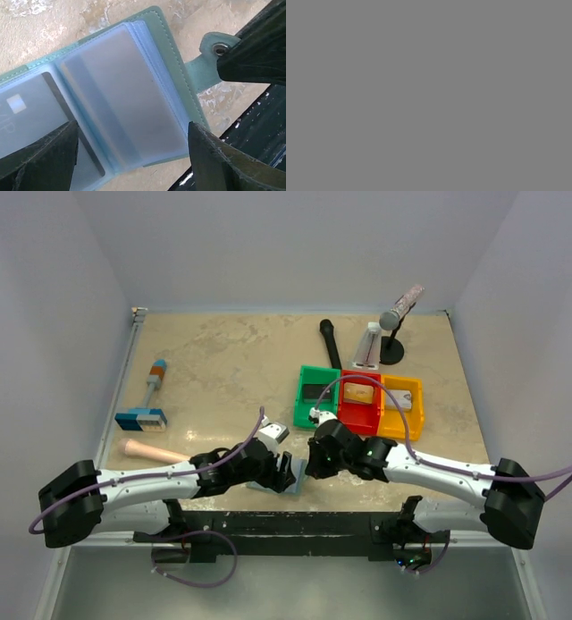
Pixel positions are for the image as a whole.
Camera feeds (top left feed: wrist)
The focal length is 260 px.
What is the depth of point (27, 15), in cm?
17.4
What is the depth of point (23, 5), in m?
0.172
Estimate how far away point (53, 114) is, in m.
0.170
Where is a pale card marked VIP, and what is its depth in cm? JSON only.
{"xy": [10, 124], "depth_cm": 16.3}
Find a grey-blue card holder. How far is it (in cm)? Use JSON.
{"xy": [96, 104], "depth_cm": 16.6}
